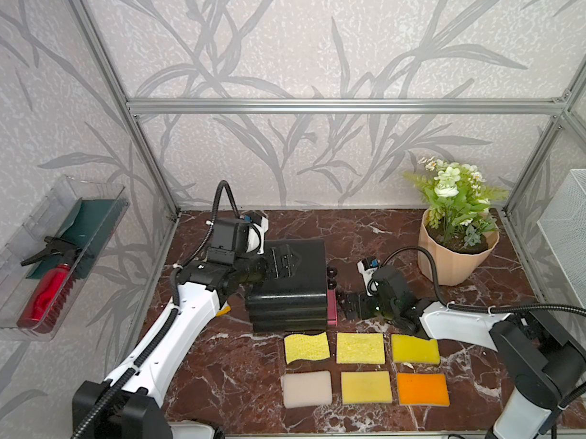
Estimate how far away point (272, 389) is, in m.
0.85
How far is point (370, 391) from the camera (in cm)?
82.8
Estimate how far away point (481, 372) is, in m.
0.88
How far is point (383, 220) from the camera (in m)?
1.20
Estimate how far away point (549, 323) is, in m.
0.51
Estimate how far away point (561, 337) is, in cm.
50.0
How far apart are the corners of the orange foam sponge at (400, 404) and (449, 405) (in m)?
0.11
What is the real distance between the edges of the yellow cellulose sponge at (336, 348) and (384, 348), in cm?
12.3
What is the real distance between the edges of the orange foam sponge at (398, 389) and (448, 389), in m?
0.12
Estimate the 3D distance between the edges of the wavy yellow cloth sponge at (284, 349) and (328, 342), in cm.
11.1
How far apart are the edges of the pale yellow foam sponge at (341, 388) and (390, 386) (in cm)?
11.6
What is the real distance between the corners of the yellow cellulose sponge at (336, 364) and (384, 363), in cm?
11.9
